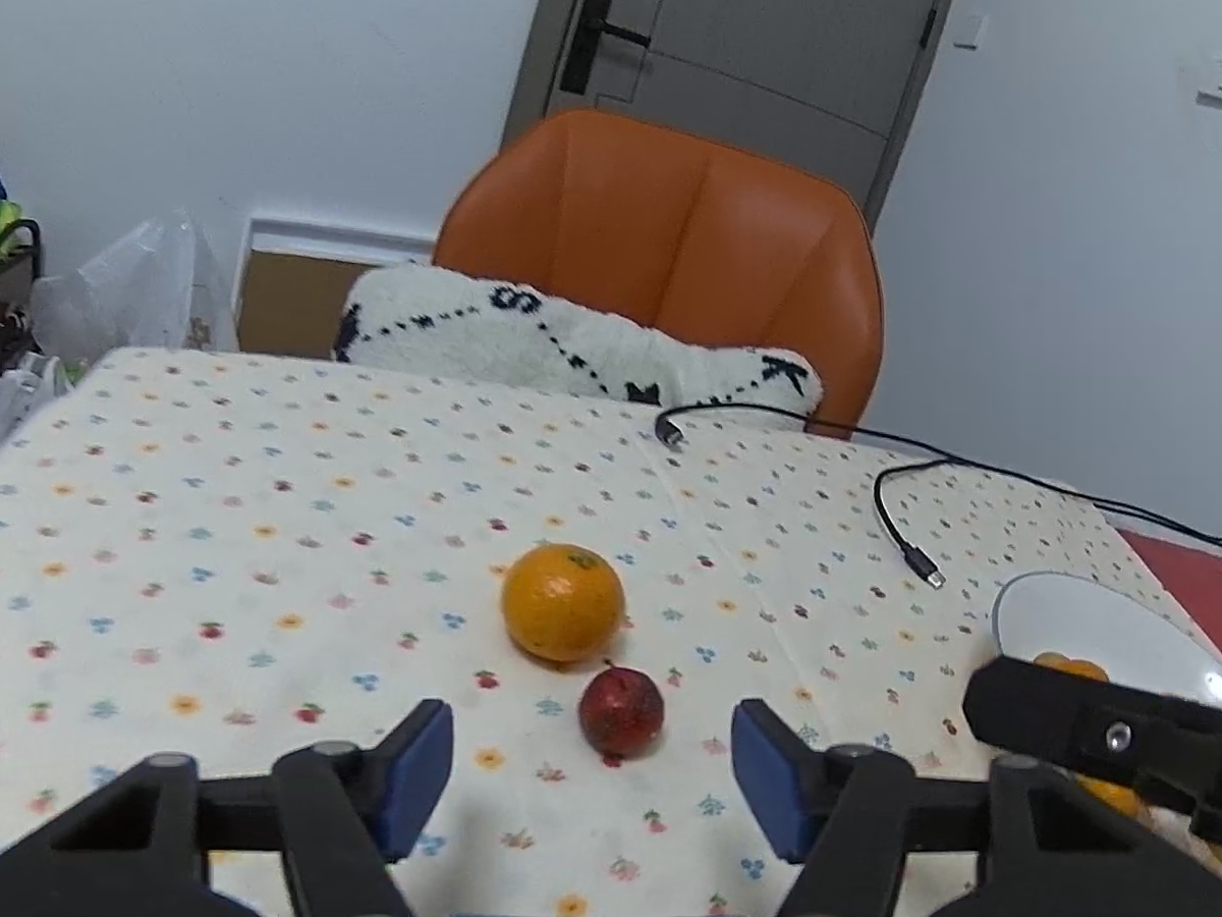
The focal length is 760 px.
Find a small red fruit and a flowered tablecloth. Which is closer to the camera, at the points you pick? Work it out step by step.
Small red fruit: pixel (621, 711), depth ~ 20.9 cm
Flowered tablecloth: pixel (219, 507), depth ~ 25.9 cm
Depths: 20.9 < 25.9
Closer: small red fruit
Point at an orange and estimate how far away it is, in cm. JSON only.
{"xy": [562, 601], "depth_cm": 22.8}
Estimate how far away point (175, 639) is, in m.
0.202
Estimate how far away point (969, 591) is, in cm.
36.1
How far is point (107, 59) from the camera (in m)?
1.067
